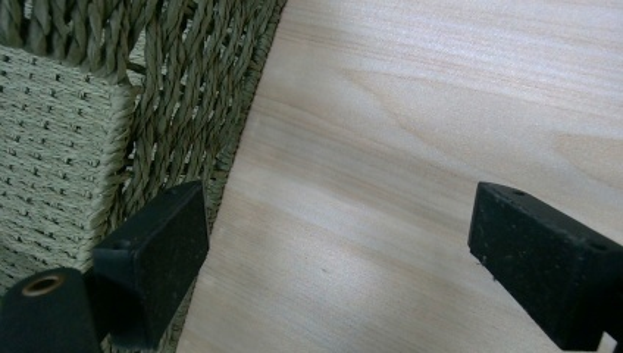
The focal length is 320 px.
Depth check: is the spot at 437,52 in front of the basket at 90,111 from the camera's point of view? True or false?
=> true
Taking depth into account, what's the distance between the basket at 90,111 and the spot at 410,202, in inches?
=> 7.5 in
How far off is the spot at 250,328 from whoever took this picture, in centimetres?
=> 16.6 cm
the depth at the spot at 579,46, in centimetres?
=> 11.9 cm
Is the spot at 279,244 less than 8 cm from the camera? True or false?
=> false
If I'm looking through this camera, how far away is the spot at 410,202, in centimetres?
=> 13.9 cm
